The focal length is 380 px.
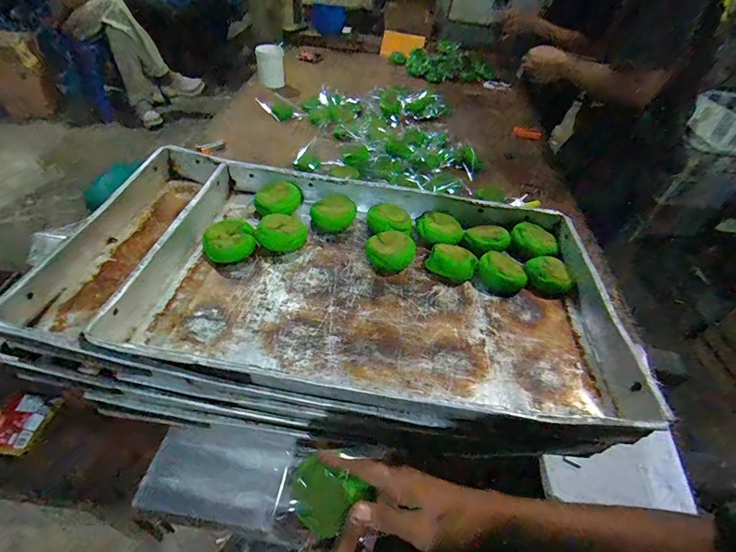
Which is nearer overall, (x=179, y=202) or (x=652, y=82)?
(x=179, y=202)

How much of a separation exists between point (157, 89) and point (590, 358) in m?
2.729

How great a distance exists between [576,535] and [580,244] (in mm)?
418

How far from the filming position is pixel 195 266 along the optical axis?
1.806 feet

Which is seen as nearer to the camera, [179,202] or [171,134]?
[179,202]

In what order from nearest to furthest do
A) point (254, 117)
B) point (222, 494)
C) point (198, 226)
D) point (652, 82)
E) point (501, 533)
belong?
point (501, 533)
point (222, 494)
point (198, 226)
point (652, 82)
point (254, 117)

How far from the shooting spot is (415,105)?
4.645 feet

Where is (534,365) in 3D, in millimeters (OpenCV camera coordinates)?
(216, 116, 487)

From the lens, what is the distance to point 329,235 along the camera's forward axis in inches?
25.29

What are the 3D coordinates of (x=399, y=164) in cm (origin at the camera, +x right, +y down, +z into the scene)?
(8.8, -31.7, 106.6)

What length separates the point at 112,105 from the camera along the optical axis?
229.2 cm

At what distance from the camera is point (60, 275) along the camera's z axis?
1.597 feet

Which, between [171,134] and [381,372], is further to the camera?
[171,134]

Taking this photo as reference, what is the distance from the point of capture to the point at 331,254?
608mm

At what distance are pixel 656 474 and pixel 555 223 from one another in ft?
1.338

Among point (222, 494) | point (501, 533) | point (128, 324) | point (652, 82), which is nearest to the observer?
point (501, 533)

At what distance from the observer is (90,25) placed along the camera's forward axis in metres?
2.069

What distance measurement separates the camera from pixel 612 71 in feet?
2.939

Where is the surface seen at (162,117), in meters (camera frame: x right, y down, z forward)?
(-1.309, -1.012, 2.394)

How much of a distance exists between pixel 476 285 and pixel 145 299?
0.467m

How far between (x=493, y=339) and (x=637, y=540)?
24.7 centimetres

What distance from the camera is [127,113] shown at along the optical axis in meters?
2.323

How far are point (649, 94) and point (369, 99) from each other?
88.2cm
